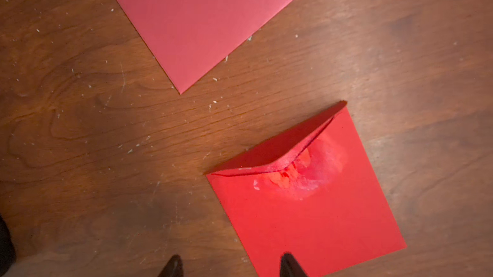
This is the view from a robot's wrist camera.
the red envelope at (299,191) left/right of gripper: right
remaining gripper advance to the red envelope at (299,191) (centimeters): 6.9
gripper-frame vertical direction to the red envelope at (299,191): down
